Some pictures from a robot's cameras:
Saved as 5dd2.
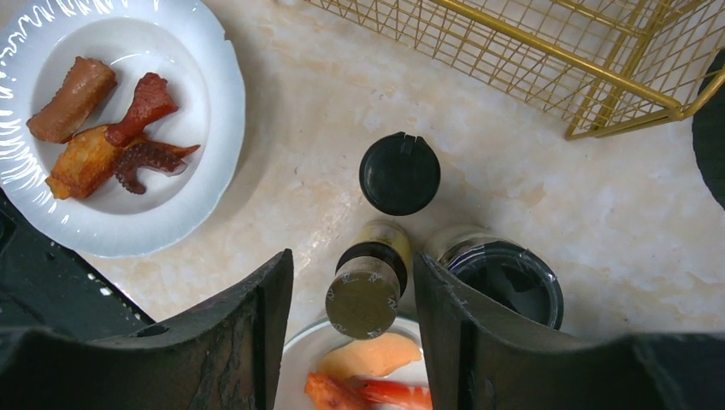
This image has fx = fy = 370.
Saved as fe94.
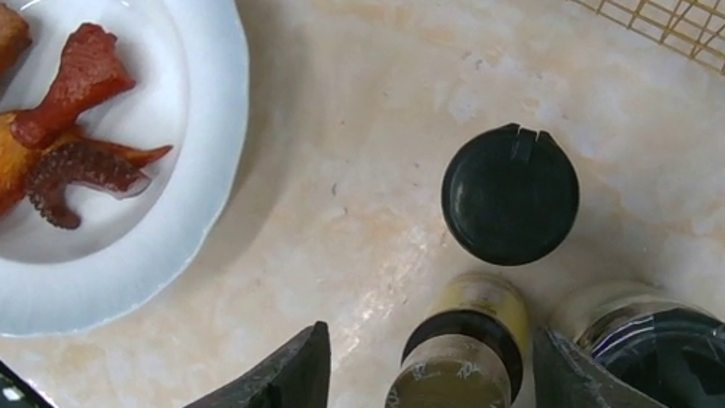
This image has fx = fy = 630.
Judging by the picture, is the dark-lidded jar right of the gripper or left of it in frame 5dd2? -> Right
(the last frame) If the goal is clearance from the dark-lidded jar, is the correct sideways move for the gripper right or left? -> Left
